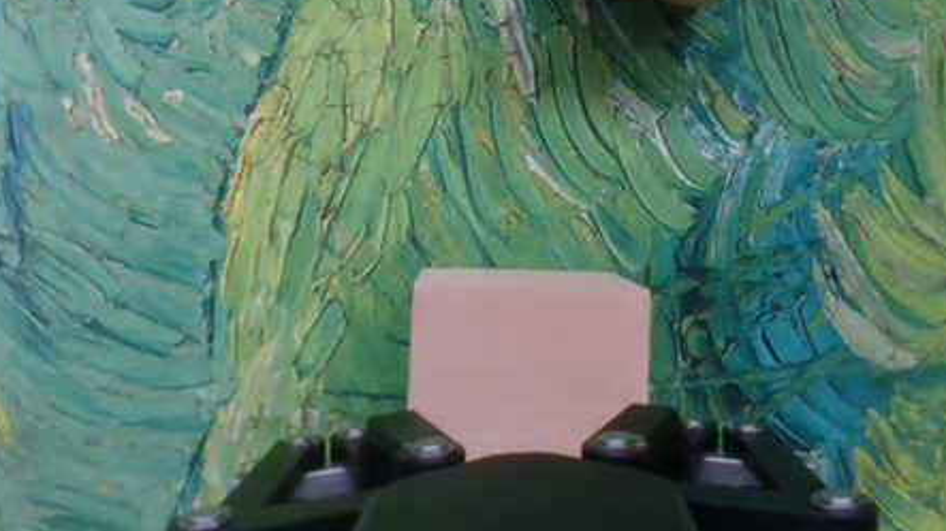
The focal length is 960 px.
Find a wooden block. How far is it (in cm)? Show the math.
Location: (526, 335)
Edge pixels: (411, 362), (648, 367)
Size in pixels = sqrt((648 - 411)**2 + (367 - 362)**2) = 237 px
Actual size ~ 6.0 cm
Distance from the camera = focal length * actual size / size in pixels = 960 * 6.0 / 237 = 24.3 cm
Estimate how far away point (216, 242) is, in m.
0.290
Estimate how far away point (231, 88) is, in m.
0.294
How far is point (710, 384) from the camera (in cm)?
30.7
